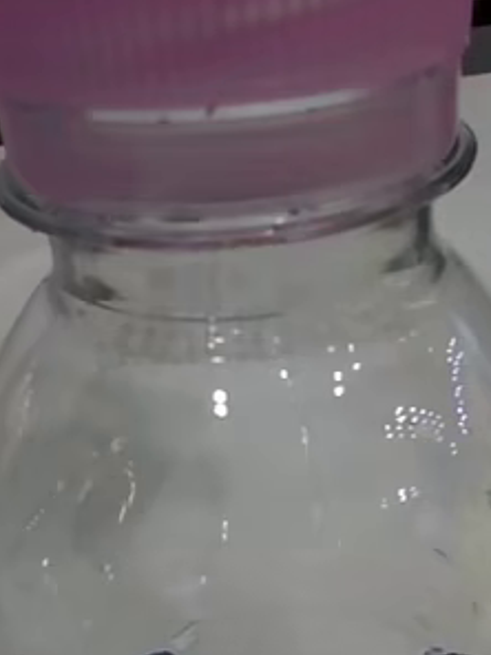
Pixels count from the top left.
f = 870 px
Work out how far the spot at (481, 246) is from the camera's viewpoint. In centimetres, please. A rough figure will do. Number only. 52
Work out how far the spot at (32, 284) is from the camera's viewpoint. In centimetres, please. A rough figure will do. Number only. 55
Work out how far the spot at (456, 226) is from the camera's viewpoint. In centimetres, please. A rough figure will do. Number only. 55
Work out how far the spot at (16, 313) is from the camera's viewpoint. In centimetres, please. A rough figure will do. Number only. 51
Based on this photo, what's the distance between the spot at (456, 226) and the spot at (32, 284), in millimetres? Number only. 266
